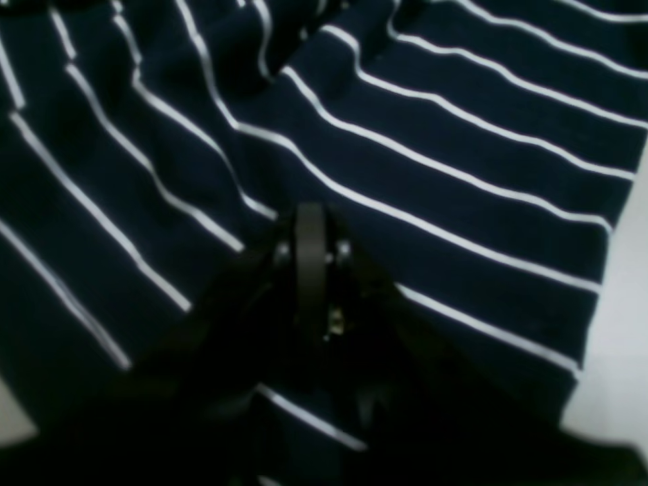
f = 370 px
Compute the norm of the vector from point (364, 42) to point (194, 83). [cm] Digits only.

8.0

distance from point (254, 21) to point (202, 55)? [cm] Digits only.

2.7

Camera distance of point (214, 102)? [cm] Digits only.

15.6

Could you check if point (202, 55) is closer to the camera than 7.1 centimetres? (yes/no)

No.

